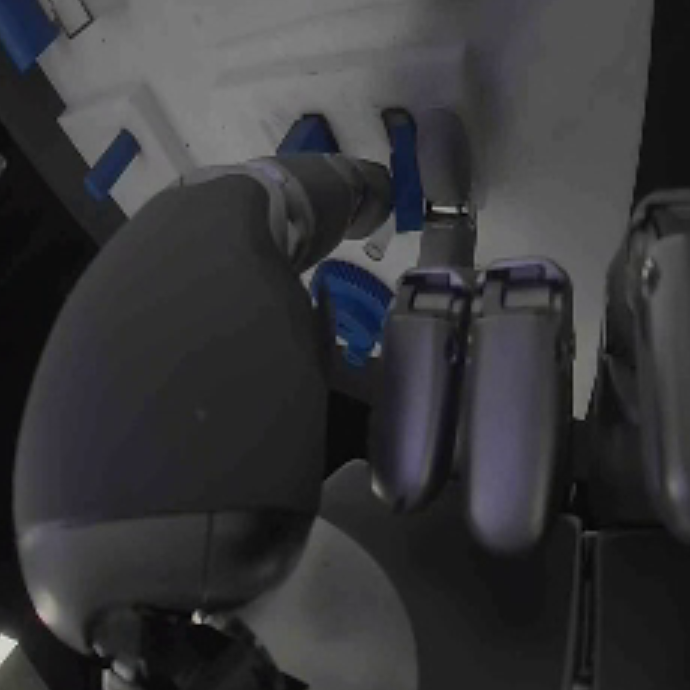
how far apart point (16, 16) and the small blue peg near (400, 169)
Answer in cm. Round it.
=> Roughly 24 cm.
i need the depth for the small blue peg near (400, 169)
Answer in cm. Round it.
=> Roughly 13 cm.
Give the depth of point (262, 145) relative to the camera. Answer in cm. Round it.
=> Roughly 17 cm.
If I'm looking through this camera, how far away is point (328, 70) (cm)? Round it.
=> Roughly 12 cm.
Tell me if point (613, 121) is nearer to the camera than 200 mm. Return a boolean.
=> True
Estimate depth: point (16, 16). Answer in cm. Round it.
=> Roughly 16 cm.
